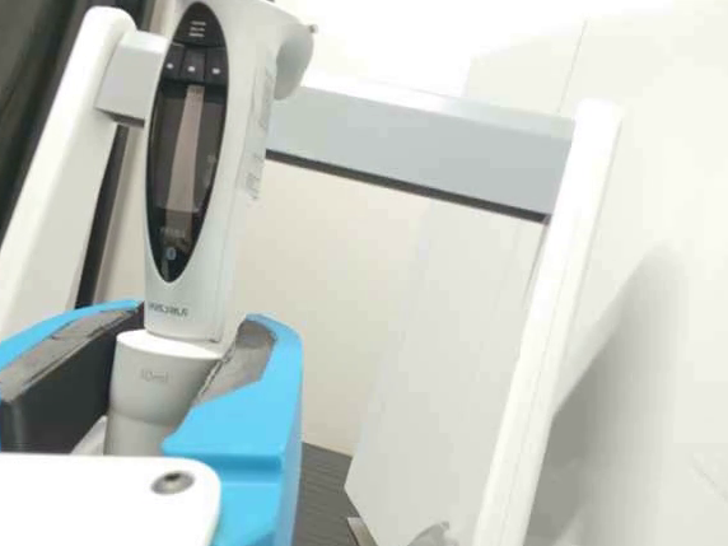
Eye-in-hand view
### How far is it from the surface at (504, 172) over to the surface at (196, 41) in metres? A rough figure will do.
0.19 meters

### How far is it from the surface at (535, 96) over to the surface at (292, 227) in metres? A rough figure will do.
0.59 meters

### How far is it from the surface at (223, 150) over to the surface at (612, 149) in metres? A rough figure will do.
0.21 meters

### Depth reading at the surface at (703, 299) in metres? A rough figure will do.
0.27 meters

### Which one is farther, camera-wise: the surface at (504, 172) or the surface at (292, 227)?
The surface at (292, 227)

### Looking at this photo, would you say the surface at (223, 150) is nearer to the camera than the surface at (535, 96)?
Yes

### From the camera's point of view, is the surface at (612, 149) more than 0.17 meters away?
Yes

